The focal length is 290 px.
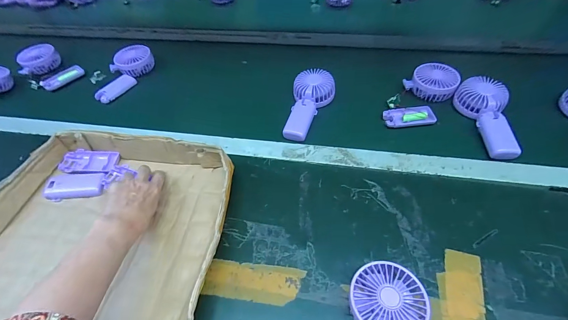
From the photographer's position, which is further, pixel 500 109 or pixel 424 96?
pixel 424 96

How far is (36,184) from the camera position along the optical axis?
503 millimetres

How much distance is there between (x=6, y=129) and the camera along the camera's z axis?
64.1 cm

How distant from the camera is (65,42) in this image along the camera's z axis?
1041mm

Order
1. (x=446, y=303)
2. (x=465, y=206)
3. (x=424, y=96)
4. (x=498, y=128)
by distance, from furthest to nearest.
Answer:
1. (x=424, y=96)
2. (x=498, y=128)
3. (x=465, y=206)
4. (x=446, y=303)

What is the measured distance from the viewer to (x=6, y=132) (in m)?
0.628

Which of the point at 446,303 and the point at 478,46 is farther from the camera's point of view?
the point at 478,46

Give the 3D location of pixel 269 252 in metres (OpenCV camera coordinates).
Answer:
(-0.021, 0.134, 0.418)

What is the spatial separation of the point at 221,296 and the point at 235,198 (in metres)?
0.150

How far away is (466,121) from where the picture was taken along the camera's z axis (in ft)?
1.866

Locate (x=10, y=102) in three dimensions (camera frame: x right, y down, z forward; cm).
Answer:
(-72.4, -15.3, 75.9)

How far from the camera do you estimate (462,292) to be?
0.371 meters

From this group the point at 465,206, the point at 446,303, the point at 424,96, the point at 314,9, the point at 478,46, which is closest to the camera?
the point at 446,303

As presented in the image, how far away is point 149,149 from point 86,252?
0.253 m

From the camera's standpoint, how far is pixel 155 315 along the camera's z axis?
0.363 m

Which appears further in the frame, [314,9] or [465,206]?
[314,9]

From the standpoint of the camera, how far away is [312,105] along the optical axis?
58.0cm

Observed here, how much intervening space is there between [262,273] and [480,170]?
390mm

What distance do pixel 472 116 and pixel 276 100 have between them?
1.673ft

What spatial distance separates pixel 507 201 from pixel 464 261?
0.140m

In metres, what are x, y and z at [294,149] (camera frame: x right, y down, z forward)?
(0.020, -0.020, 0.537)

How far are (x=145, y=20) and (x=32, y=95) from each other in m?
0.590

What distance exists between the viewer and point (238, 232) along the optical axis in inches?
17.28
